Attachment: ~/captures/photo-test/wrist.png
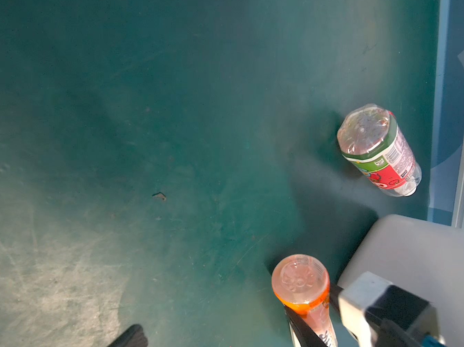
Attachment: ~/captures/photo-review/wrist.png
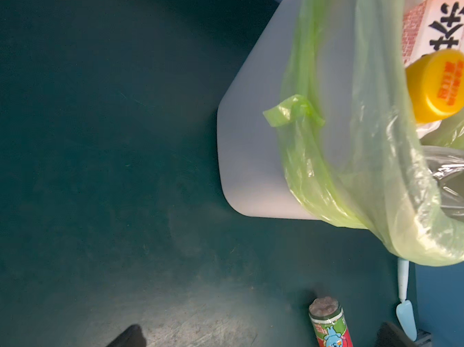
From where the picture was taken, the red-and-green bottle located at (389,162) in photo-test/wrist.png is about 24.3 cm away.
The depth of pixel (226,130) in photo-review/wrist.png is 33.6 cm.
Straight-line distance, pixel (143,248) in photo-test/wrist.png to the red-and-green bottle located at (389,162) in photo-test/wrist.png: 25.9 cm.
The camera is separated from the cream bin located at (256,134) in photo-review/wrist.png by 24.8 cm.
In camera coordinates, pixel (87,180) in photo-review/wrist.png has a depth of 31.7 cm.
